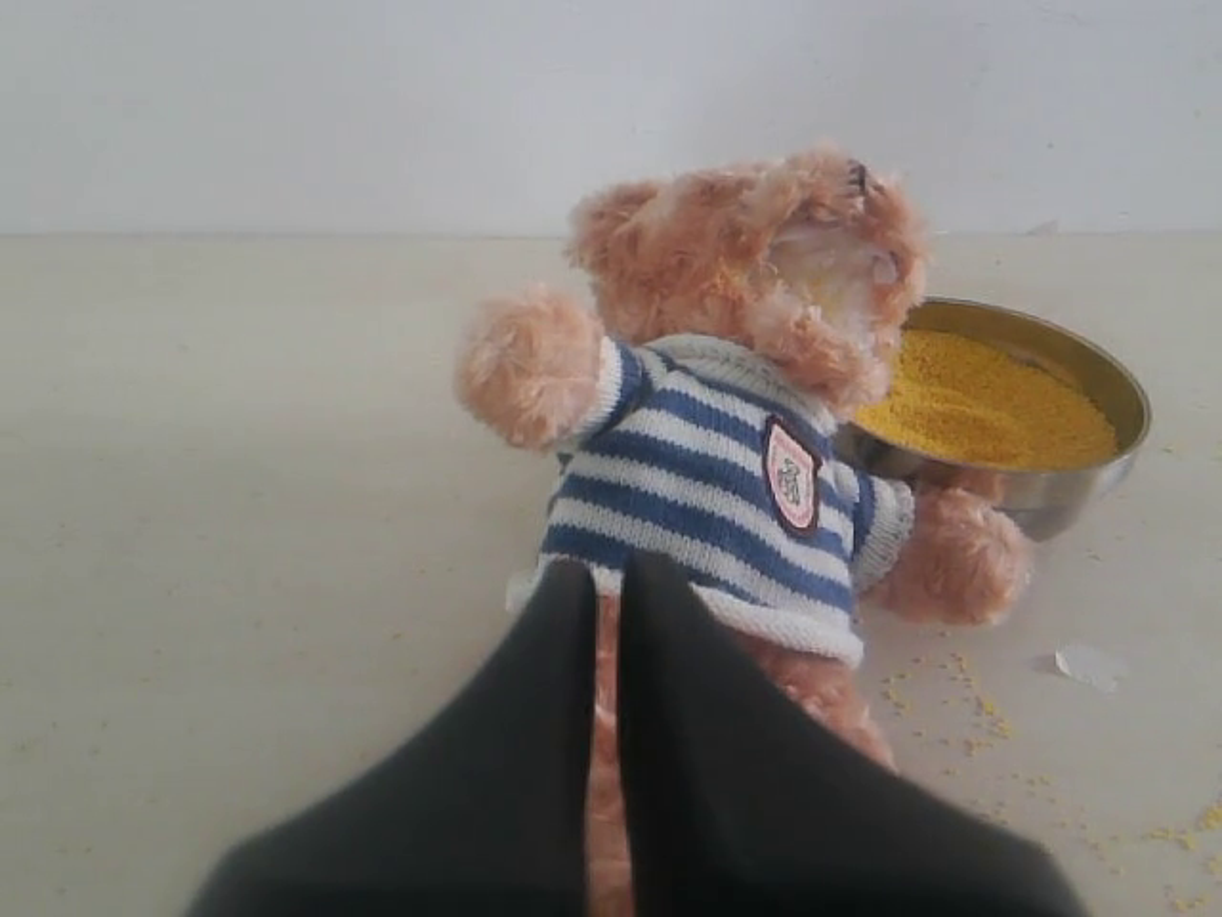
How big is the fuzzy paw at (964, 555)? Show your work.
Real span ≈ 4.6 cm
Edges: (932, 620), (990, 506)
Span in pixels = √((990 - 932)² + (620 - 506)²) = 128 px
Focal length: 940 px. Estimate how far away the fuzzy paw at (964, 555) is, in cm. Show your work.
Depth = focal length × real span / span in pixels = 940 × 4.6 / 128 = 33.8 cm
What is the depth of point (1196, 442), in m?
0.483
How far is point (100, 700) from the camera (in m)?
0.339
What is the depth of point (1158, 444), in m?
0.481
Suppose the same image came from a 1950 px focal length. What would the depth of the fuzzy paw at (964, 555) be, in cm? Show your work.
Depth = focal length × real span / span in pixels = 1950 × 4.6 / 128 = 70.1 cm
